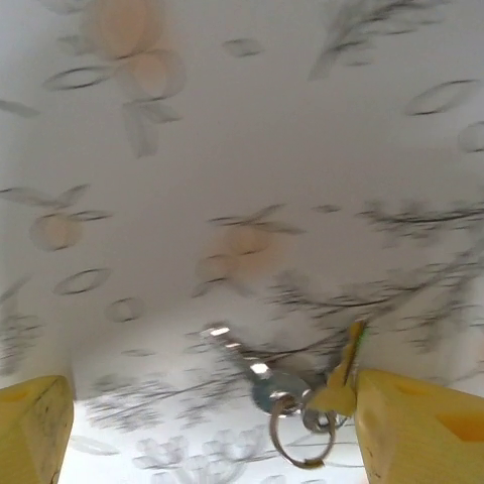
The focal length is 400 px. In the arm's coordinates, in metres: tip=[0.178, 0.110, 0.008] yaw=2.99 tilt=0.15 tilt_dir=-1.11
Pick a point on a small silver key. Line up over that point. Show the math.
Small silver key: pixel (272, 383)
Where the gripper would land: (209, 391)
Gap right in the image ≈ 0.015 m
Gap up in the image ≈ 0.002 m
Image right, in the arm's axes = (cos(yaw), sin(yaw)) = (cos(2.99), sin(2.99)) = (-0.989, 0.151)
Image up, in the arm's axes = (-sin(yaw), cos(yaw)) = (-0.151, -0.989)
Move = gap right · image right + gap up · image up = 0.015 · (-0.989, 0.151) + 0.002 · (-0.151, -0.989) = (-0.015, 0.000) m
Target = tip + move = (0.178, 0.110) + (-0.015, 0.000) = (0.163, 0.110) m
Length of the move = √((-0.015)² + 0.000²) = 0.015 m
Lined up already (within 0.02 m)? 0.015 < 0.02, so yes
